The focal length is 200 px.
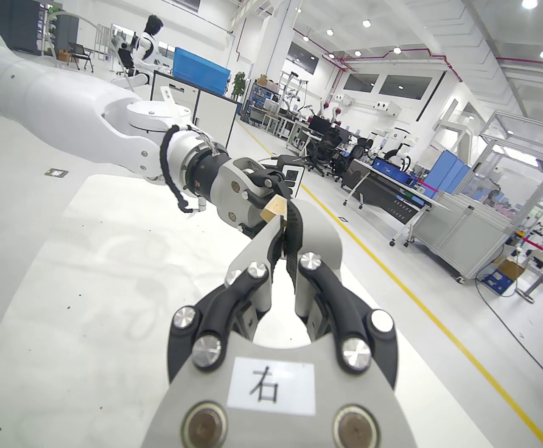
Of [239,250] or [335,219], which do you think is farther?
[335,219]

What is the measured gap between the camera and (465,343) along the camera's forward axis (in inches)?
55.18

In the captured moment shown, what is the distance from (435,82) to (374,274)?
5.986 m

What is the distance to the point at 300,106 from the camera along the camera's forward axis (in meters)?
5.912

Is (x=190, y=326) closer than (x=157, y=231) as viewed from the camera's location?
Yes

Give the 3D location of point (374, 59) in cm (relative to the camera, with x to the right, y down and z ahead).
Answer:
(292.9, -446.7, 543.6)

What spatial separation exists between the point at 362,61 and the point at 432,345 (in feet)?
23.360

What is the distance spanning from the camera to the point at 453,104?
16.440 ft

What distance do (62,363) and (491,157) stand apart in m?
3.592

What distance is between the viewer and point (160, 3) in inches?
176.89

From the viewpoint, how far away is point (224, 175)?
20.5cm

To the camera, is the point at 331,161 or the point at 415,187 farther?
the point at 331,161

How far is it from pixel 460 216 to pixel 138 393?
10.644 ft

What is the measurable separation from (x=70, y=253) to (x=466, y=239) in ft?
10.790

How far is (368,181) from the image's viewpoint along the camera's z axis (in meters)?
3.113

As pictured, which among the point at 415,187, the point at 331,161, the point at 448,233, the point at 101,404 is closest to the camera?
the point at 101,404

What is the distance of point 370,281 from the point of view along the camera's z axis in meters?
1.711

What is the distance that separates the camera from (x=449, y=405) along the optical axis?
0.277 meters

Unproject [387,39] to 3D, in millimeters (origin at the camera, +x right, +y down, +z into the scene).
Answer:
(2578, -3962, 4185)

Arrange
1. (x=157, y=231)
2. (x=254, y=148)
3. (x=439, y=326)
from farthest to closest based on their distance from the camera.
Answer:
1. (x=254, y=148)
2. (x=439, y=326)
3. (x=157, y=231)

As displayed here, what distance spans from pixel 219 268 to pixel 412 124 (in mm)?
6962

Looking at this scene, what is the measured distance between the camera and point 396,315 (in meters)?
1.450

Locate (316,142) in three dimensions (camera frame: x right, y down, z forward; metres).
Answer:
(1.019, -1.690, 4.571)
